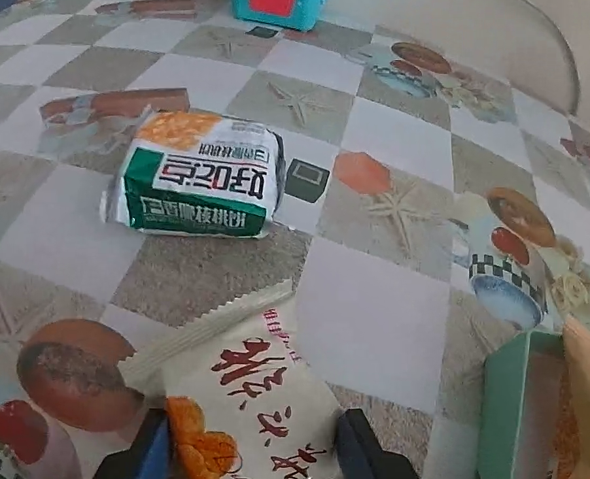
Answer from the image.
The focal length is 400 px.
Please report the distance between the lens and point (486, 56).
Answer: 33.7 centimetres
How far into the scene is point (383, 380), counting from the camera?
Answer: 14.3 centimetres
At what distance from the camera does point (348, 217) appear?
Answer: 18.7 centimetres
